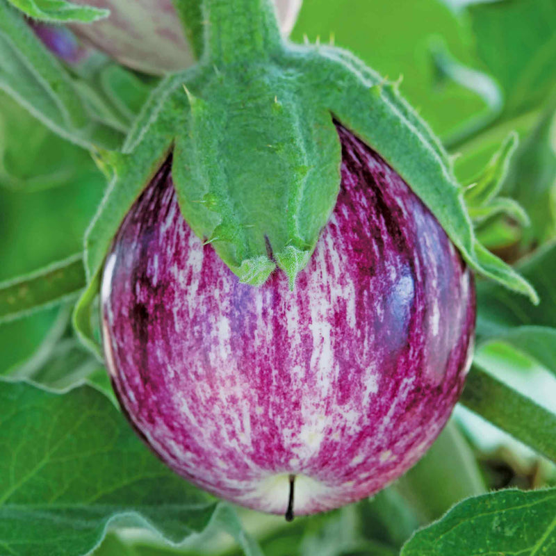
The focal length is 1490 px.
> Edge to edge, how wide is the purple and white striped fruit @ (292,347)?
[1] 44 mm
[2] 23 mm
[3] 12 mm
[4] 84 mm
4
